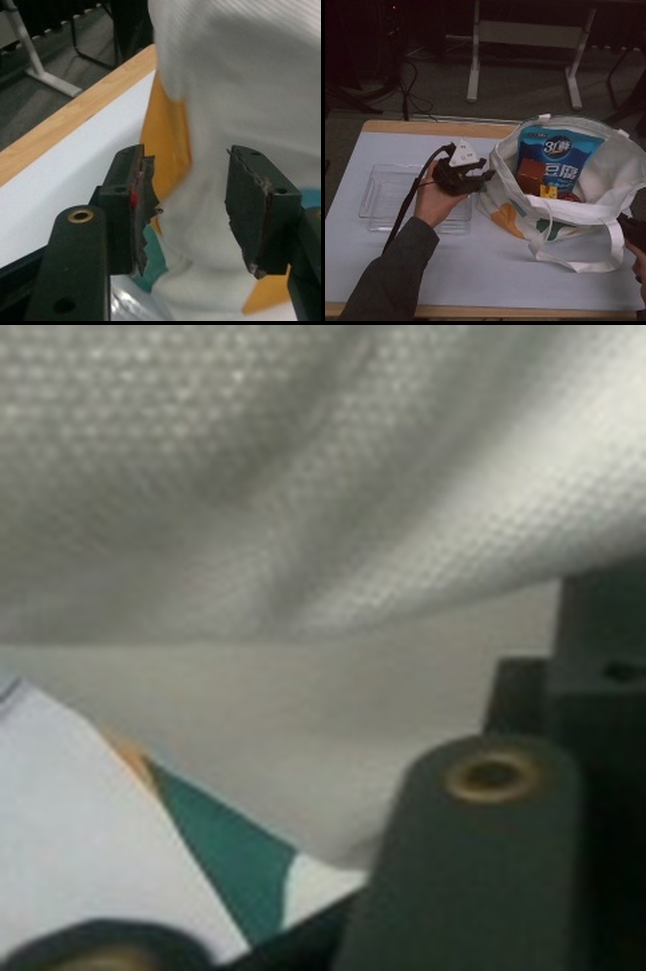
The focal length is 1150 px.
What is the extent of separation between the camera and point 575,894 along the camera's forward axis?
0.199 ft

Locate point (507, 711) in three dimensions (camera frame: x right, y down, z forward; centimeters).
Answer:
(1.4, 0.5, 8.7)

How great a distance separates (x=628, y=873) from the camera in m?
0.076

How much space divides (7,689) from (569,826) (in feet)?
1.177

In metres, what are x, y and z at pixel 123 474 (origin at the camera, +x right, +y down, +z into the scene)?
(-0.014, -0.013, 0.091)

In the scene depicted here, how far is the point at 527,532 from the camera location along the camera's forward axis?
92mm

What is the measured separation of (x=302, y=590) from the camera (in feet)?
0.333

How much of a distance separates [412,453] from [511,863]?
0.040m

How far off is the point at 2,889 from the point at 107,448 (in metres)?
0.279

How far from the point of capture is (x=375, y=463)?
0.093m

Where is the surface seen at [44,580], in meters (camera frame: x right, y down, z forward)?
(-0.021, -0.006, 0.099)

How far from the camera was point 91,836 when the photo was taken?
34.3cm

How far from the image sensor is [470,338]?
8.7 cm

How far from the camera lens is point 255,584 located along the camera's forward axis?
0.101 metres

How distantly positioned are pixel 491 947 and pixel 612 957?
0.024m

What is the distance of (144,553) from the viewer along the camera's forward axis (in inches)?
3.86
